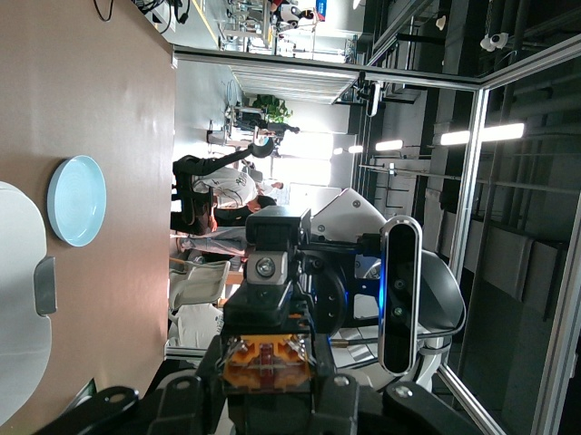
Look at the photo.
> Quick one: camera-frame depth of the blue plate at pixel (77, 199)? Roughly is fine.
28 inches
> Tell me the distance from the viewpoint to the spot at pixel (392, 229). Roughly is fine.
9 inches
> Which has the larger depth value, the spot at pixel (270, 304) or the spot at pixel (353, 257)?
The spot at pixel (353, 257)
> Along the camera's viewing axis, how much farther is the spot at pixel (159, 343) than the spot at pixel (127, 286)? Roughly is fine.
14 inches
